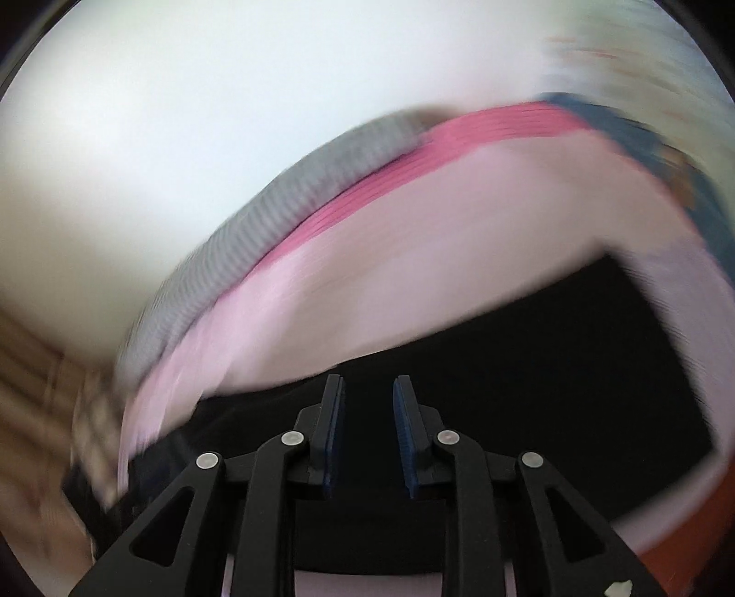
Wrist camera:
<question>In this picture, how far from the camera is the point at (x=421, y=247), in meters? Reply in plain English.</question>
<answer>Roughly 0.290m from the viewpoint.</answer>
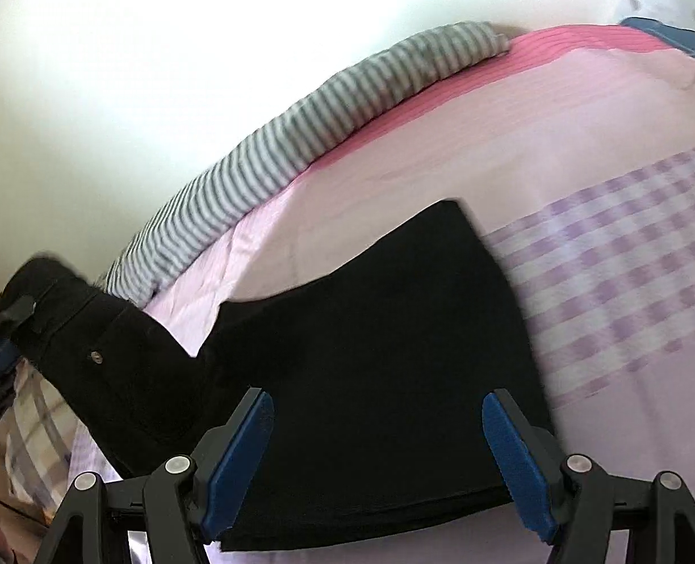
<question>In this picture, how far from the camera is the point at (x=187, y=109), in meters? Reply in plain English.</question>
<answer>Roughly 0.533m from the viewpoint.</answer>
